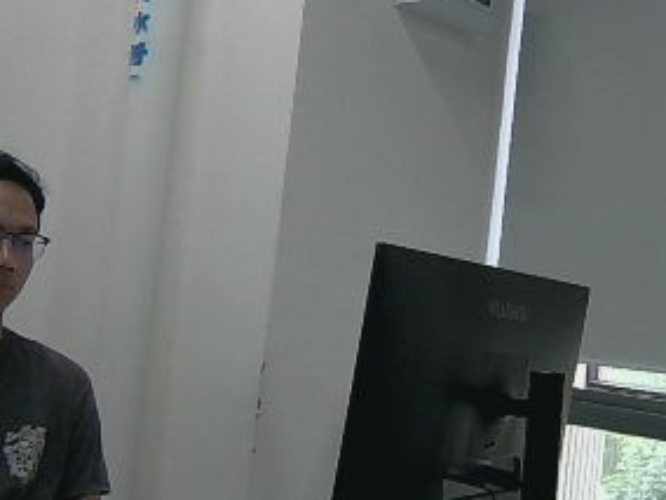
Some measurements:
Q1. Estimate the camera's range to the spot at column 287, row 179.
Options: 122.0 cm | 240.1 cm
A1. 240.1 cm

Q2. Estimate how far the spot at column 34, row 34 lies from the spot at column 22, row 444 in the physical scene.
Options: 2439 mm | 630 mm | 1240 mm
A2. 1240 mm

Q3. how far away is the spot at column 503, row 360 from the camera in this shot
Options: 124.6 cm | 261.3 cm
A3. 124.6 cm

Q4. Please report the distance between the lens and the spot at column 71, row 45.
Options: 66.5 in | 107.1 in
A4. 107.1 in

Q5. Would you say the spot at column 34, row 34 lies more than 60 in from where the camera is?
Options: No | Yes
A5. Yes

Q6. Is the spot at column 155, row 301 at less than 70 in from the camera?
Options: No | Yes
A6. No

